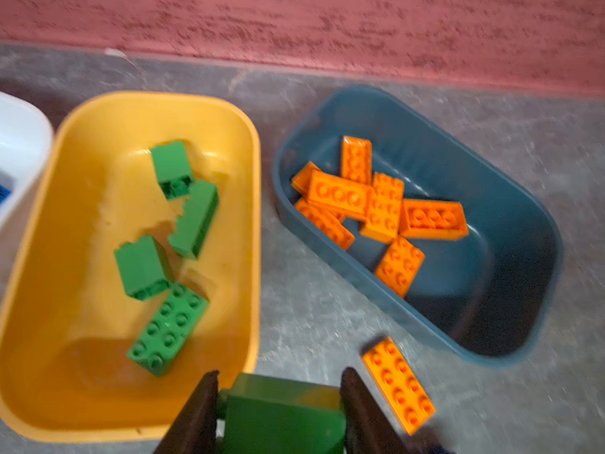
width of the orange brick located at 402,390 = 1.3 inches
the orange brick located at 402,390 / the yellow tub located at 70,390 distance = 10.3 inches
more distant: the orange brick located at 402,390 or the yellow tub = the orange brick
